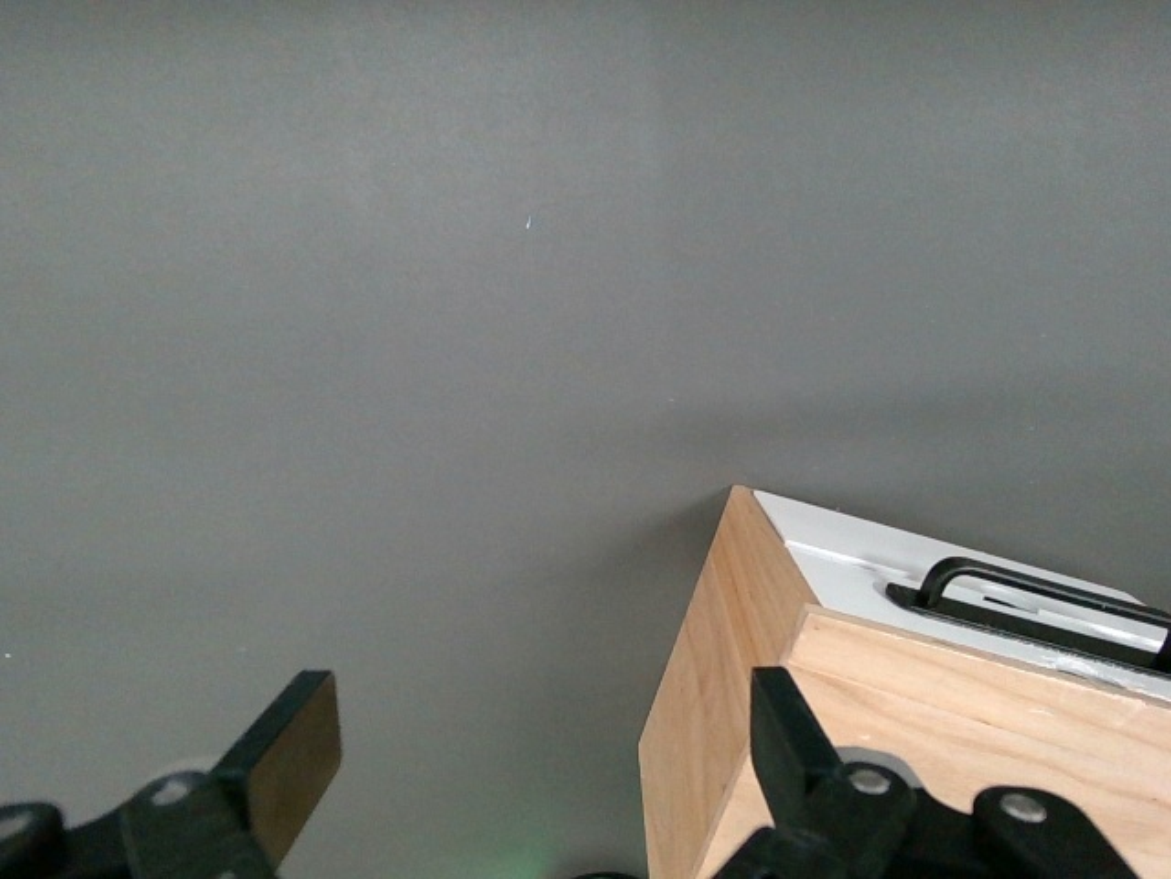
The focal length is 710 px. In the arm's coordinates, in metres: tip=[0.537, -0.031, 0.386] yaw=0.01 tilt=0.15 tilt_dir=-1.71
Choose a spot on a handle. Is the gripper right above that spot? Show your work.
Handle: at (1056, 590)
Going straight down, the gripper lands at: (588, 406)
Offset right in the image: about 0.278 m
Offset up in the image: about -0.086 m
Image right, in the arm's axes = (cos(yaw), sin(yaw)) = (cos(0.01), sin(0.01)) = (1.000, 0.010)
Image up, in the arm's axes = (-sin(yaw), cos(yaw)) = (-0.010, 1.000)
Move = offset right * image right + offset up * image up = 0.278 * (1.000, 0.010) + (-0.086) * (-0.010, 1.000) = (0.279, -0.083) m
Target = tip + move = (0.537, -0.031) + (0.279, -0.083) = (0.816, -0.114) m
Length of the move = sqrt(0.279^2 + (-0.083)^2) = 0.291 m
Lined up (within 0.02 m)? 0.291 >= 0.02, so no
